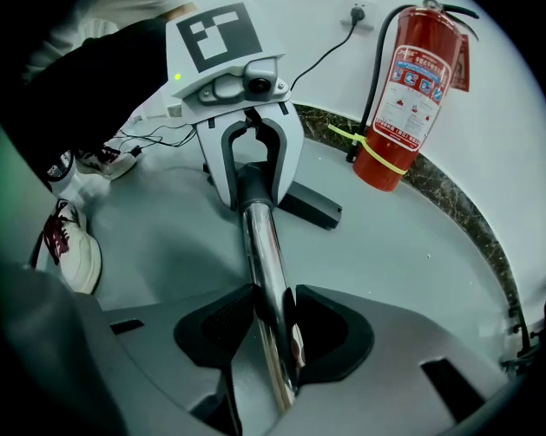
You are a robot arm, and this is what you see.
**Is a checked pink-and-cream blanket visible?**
no

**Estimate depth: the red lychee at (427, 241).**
I don't see the red lychee anywhere in the frame.

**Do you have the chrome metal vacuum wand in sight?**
yes

